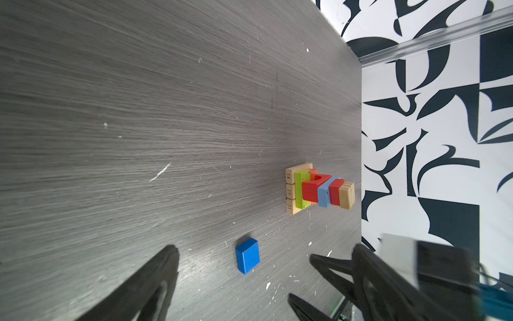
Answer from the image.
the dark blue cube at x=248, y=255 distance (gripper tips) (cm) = 16.3
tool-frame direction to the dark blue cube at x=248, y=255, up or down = down
